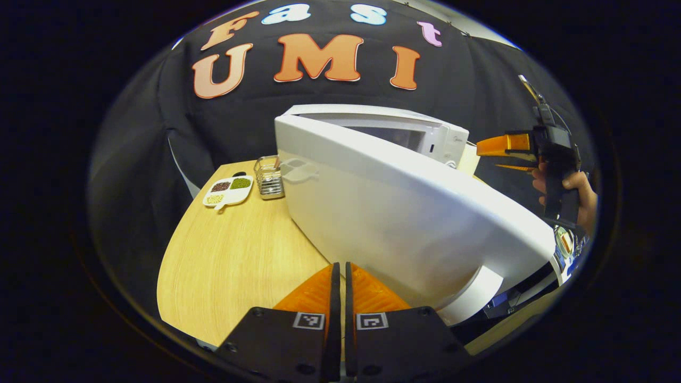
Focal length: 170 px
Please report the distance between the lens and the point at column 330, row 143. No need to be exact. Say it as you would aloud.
Six inches
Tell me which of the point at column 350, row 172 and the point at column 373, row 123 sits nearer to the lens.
The point at column 350, row 172
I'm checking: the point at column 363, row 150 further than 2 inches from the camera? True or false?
True
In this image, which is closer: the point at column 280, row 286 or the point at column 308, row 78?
The point at column 280, row 286
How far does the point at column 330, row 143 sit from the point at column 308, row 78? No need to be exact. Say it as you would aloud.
Twenty-five inches
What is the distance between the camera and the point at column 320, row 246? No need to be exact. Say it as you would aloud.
Eleven inches
